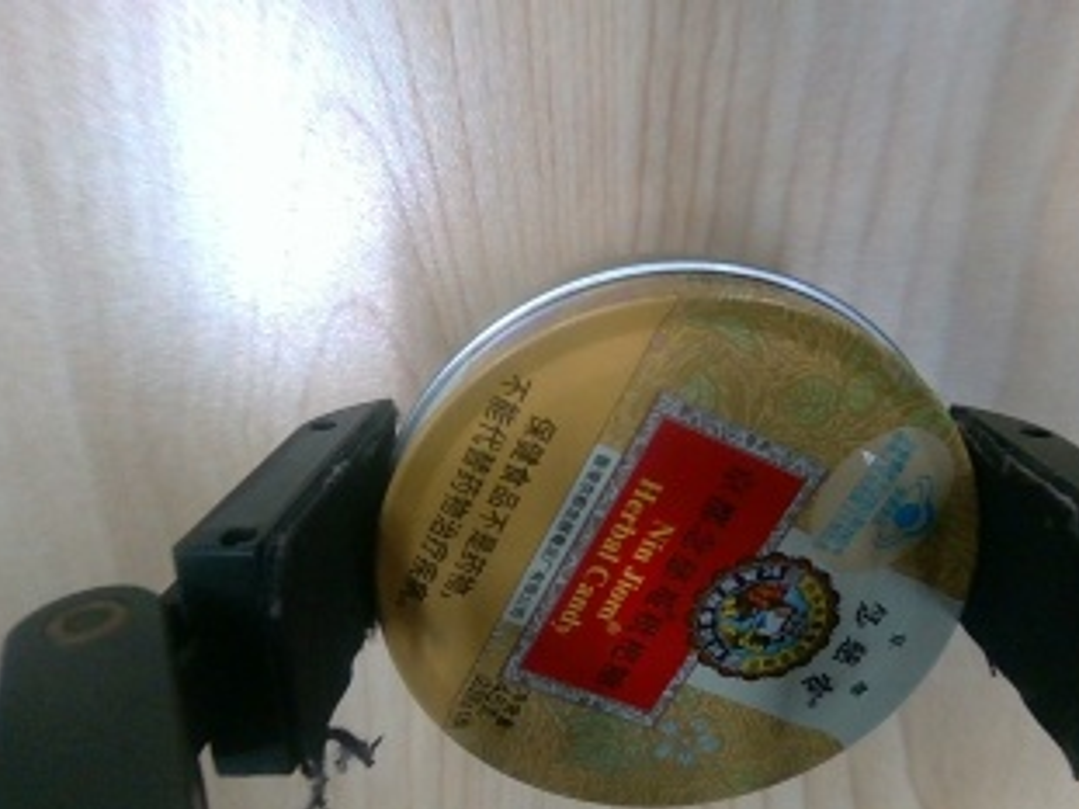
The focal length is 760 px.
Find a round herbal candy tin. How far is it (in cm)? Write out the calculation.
Location: (678, 519)
Edges: (383, 534), (973, 534)
Size in the image = 973 − 383 = 590 px
Actual size ≈ 6.7 cm
Distance from the camera = focal length × actual size / size in the image = 760 × 6.7 / 590 = 8.6 cm
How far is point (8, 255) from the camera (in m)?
0.11
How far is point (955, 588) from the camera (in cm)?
8.8
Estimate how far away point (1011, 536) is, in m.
0.08
